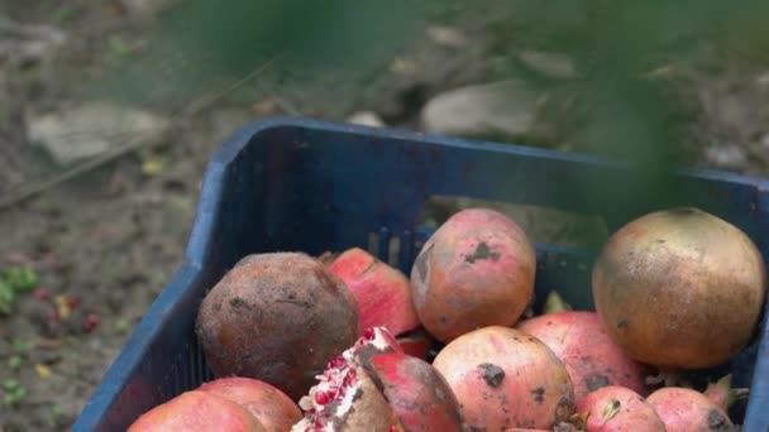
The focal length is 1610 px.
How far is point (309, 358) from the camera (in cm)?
89.5
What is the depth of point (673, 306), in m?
0.885
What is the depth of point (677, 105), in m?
0.431
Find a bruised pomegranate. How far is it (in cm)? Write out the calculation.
Pixel: (679, 288)
Edge pixels: (592, 277), (764, 298)
Apparent span = √((764 − 592)² + (298 − 277)²) = 173 px
True span ≈ 9.5 cm
Depth = focal length × true span / apparent span = 1610 × 9.5 / 173 = 88.4 cm
